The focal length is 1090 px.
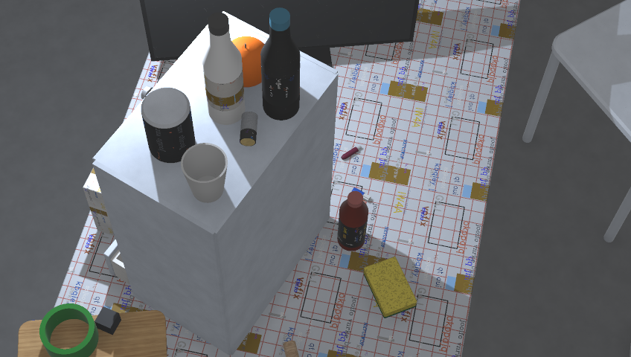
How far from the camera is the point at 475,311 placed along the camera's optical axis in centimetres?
293.0

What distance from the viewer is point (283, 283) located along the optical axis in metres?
2.178

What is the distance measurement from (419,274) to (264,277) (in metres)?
0.345

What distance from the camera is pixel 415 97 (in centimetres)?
240.8

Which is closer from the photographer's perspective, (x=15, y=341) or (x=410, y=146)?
(x=410, y=146)

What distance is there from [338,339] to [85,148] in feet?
4.346

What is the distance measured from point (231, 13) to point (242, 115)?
1.809 ft

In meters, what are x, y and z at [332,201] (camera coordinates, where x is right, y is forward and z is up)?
(0.036, 2.274, -0.047)

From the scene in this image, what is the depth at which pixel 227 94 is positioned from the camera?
167.9 centimetres

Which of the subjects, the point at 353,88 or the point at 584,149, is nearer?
the point at 353,88

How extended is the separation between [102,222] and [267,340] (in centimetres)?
40.9

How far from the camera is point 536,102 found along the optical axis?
9.940 feet

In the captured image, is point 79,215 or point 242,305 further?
point 79,215

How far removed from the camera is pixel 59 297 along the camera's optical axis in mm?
2155

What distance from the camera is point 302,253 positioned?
7.214 feet

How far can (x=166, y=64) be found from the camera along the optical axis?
8.007 ft

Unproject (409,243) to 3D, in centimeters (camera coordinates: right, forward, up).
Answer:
(19.2, 222.8, -13.3)
